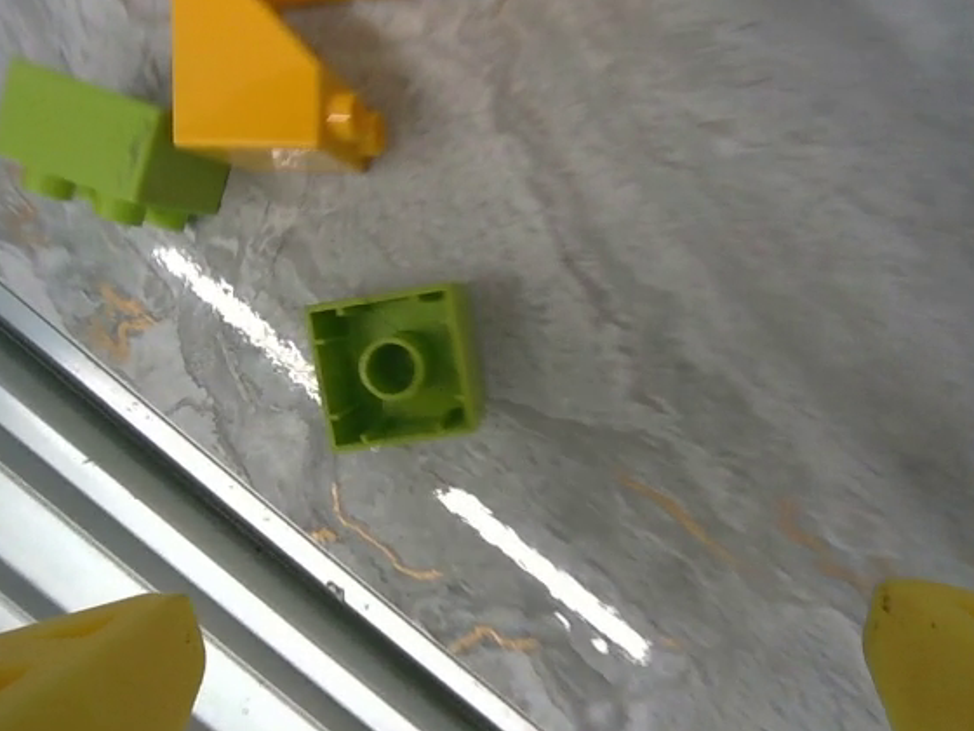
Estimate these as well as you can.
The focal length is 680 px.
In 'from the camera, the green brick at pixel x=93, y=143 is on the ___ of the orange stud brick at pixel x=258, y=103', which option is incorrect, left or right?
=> right
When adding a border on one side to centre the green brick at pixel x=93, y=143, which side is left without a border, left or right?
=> right
